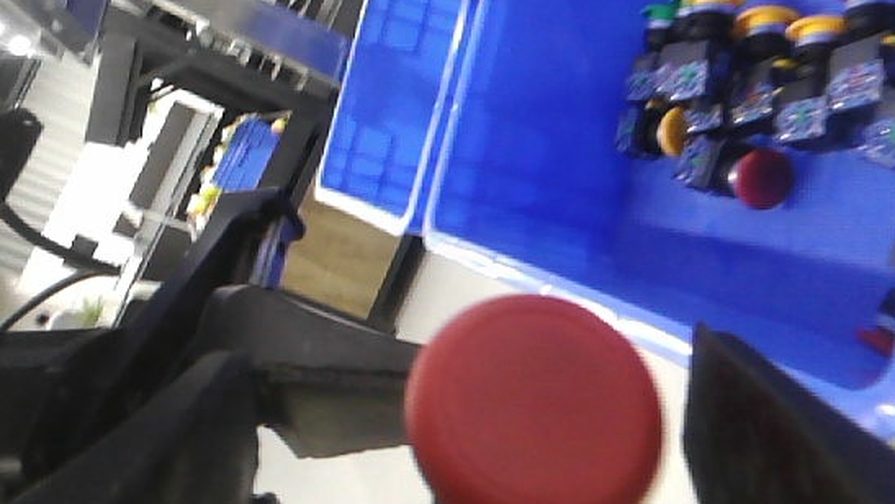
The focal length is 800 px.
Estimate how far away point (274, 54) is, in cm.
104.1
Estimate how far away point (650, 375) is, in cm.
12.1
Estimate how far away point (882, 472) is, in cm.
7.7
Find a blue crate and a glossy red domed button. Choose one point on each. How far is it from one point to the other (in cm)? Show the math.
Blue crate: pixel (409, 48), depth ≈ 104.5 cm
Glossy red domed button: pixel (535, 413), depth ≈ 11.5 cm
Gap across the image ≈ 21.6 cm
Depth gap = 104.5 - 11.5 = 93.0 cm
Straight-line distance = √(gap across the image² + depth gap²) = √(21.6² + 93.0²) = 95.5 cm
